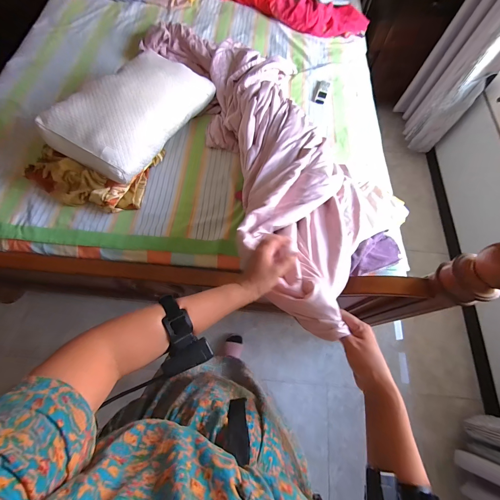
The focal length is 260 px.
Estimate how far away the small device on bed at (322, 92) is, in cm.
122.3
